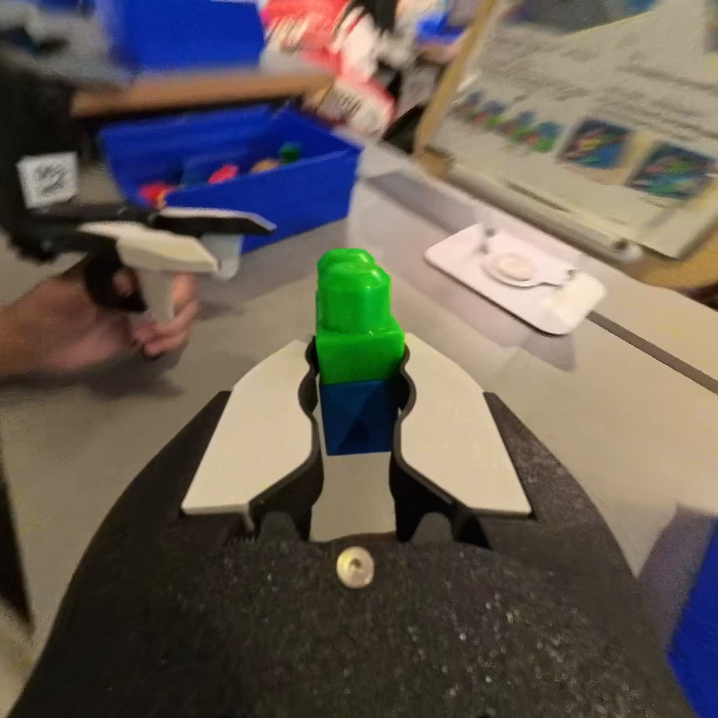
Tell me how far into the scene the green block seen at (355, 322) sits, measured from the camera. Give it in cm.
Answer: 10.3 cm.
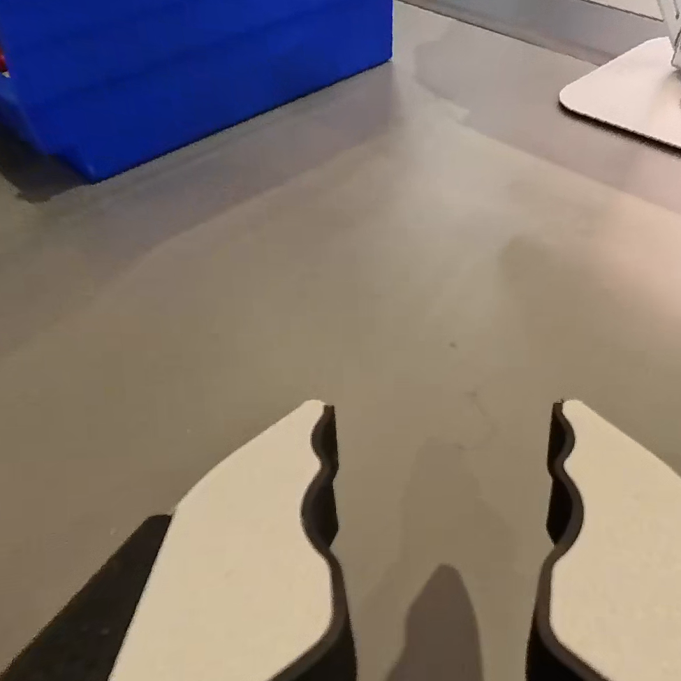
Tell me how far into the scene the grey table seen at (284, 299) sits, measured from the camera. Give it in cm.
Answer: 31.1 cm.
